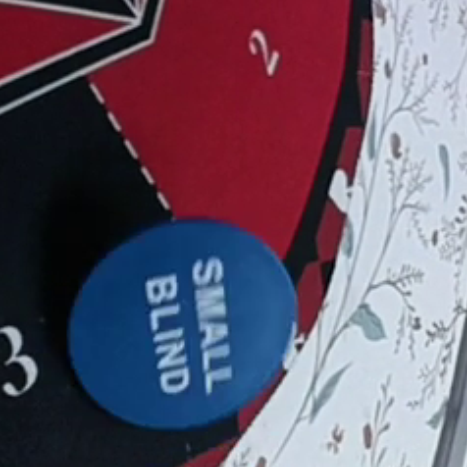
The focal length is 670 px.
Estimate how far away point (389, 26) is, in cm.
27.8
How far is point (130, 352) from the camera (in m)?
0.131
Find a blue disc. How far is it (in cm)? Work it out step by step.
Location: (185, 316)
Endpoints: (102, 406), (264, 244)
Span in pixels = sqrt((264 - 102)^2 + (406 - 244)^2) = 229 px
Physical span ≈ 4.8 cm
Distance = focal length * physical span / span in pixels = 670 * 4.8 / 229 = 14.0 cm
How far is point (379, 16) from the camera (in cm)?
27.2
